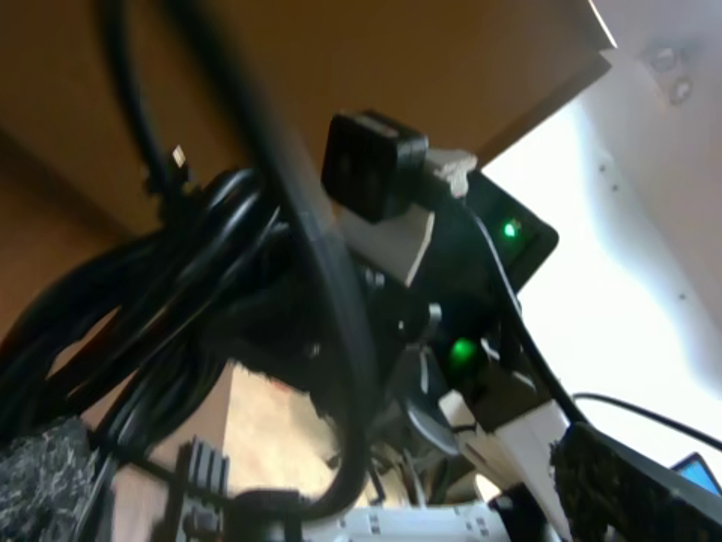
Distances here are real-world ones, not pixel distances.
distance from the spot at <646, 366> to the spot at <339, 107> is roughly 311.4 cm
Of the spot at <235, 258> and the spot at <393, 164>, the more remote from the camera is the spot at <393, 164>.
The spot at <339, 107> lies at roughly 80.6 cm from the camera.
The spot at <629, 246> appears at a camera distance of 280.5 cm.
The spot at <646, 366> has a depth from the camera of 316.8 cm.
